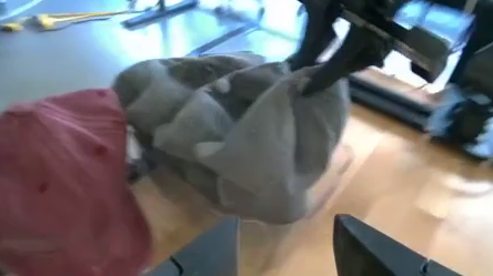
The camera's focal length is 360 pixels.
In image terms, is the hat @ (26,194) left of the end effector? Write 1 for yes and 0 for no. 1
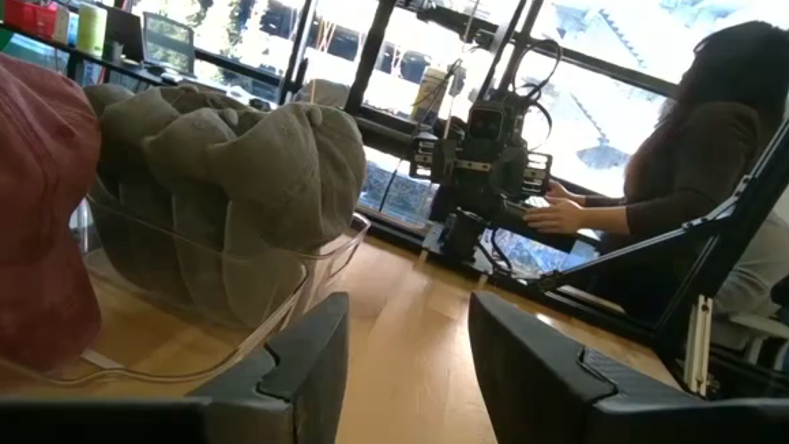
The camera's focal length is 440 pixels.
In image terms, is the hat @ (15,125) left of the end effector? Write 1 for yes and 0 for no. 1
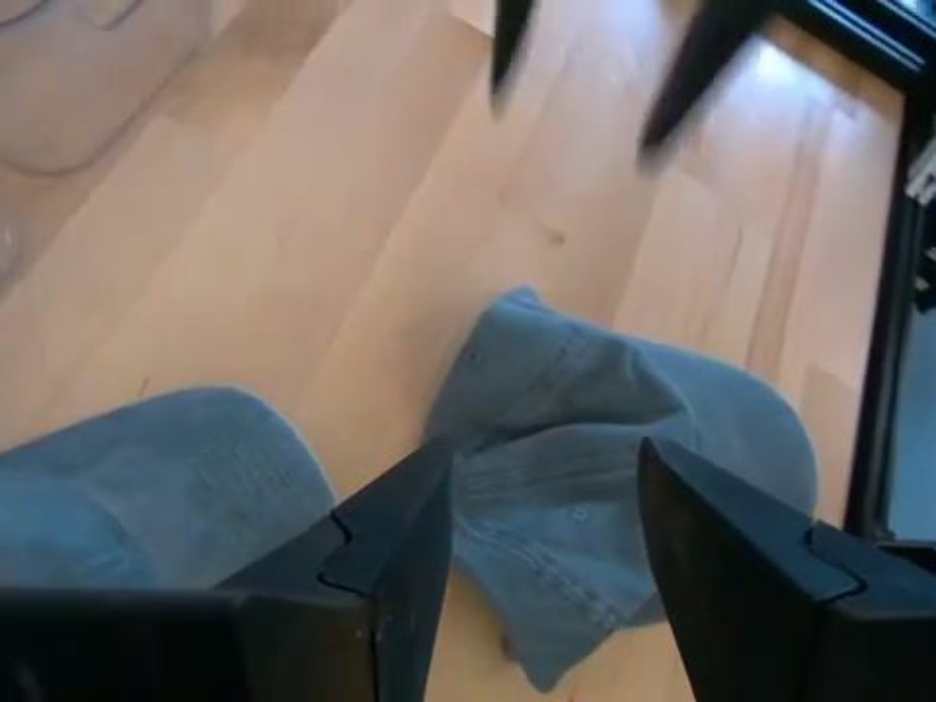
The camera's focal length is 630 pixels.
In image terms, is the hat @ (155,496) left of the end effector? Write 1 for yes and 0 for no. 1
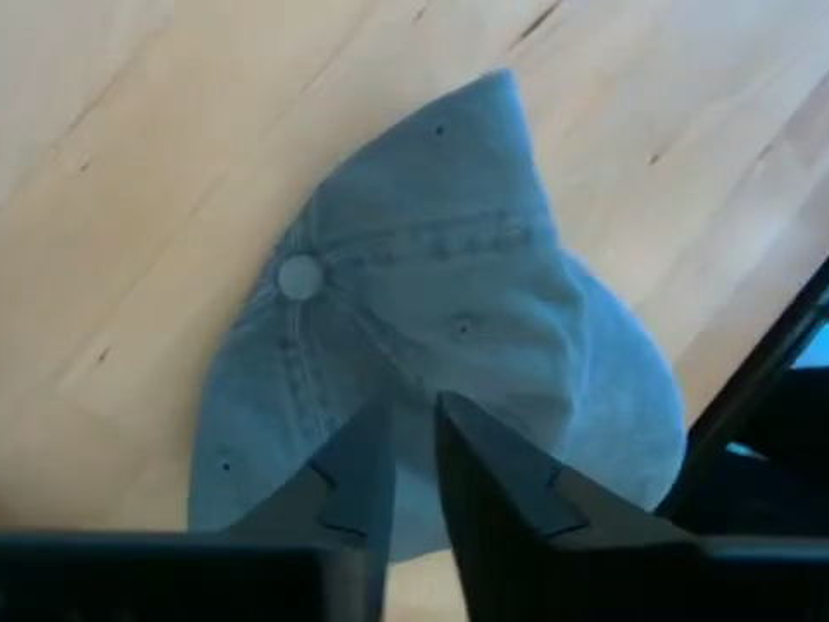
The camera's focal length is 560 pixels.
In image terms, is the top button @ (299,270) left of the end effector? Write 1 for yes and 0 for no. 1
